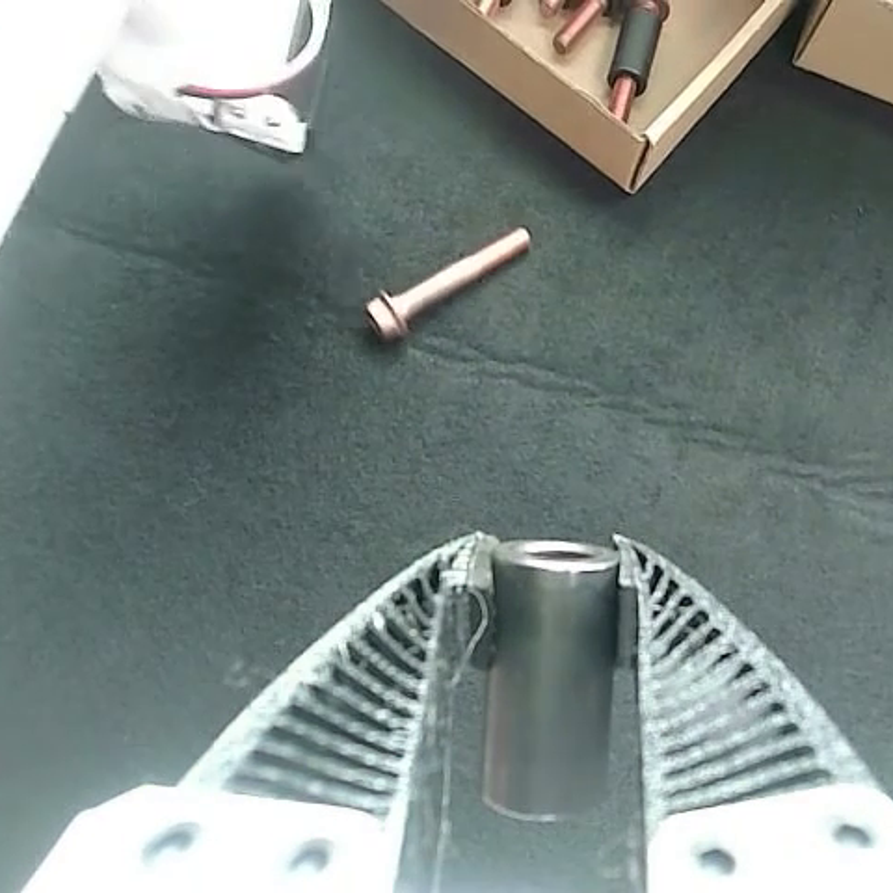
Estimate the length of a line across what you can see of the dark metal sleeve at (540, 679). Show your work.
Real span ≈ 2.0 cm
Opposite edges: (487, 678), (613, 682)
Apparent span = √((613 - 487)² + (682 - 678)²) = 126 px
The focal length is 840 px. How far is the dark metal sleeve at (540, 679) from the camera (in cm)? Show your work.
Distance = focal length × real span / apparent span = 840 × 2.0 / 126 = 13.3 cm
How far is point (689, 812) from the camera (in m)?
0.083
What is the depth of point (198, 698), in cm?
30.7
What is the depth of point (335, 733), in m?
0.090
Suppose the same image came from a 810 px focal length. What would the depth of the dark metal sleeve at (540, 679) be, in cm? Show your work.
Distance = focal length × real span / apparent span = 810 × 2.0 / 126 = 12.9 cm
